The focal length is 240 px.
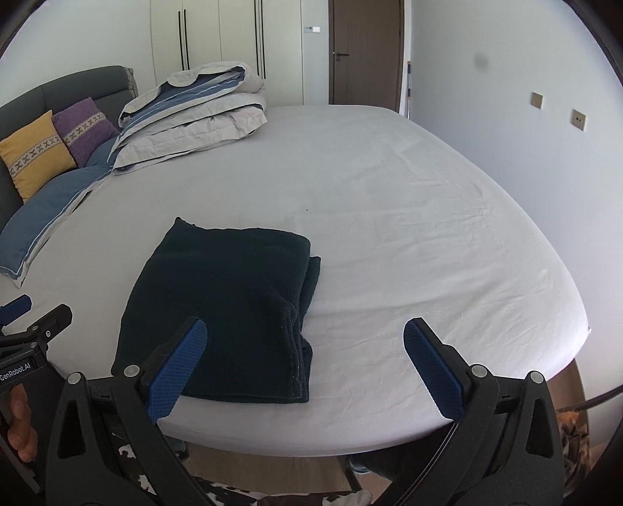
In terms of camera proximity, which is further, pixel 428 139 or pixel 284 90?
pixel 284 90

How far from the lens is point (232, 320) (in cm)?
24.9

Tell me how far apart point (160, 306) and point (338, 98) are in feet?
10.01

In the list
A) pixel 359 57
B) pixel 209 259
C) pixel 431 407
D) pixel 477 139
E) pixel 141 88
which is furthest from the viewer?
pixel 359 57

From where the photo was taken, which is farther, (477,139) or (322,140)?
(477,139)

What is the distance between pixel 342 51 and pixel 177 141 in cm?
254.8

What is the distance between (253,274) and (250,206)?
0.24 meters

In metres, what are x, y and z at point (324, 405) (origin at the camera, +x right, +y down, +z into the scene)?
(0.022, 0.160, 0.211)

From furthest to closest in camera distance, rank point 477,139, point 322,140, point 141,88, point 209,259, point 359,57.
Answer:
1. point 359,57
2. point 141,88
3. point 477,139
4. point 322,140
5. point 209,259

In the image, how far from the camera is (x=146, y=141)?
29.86 inches

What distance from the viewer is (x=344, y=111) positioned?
121.9 cm

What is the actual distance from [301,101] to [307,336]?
249.7 cm

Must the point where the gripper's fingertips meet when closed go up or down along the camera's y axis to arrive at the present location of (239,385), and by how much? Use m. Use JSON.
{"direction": "down", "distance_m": 0.092}

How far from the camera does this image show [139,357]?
21.0 centimetres

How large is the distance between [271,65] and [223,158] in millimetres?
1947

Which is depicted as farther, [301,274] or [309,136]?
[309,136]

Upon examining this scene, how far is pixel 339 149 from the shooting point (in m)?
0.72

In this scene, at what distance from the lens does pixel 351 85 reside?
2.40 m

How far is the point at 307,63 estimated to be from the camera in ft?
6.68

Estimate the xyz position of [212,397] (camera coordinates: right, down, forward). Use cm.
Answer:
(-9.7, 15.6, 20.8)

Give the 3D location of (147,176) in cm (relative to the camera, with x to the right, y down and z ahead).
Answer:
(-55.1, -26.2, 69.5)

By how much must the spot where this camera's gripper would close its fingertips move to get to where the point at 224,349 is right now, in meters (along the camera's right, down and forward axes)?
(-0.082, 0.065, 0.093)

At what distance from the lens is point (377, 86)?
7.857 feet

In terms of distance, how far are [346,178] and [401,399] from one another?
0.50 metres

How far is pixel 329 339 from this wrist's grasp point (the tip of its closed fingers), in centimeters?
15.8

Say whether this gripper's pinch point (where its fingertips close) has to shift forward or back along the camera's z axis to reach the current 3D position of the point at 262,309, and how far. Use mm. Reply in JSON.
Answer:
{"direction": "forward", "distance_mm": 125}

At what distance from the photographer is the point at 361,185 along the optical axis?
0.55 meters
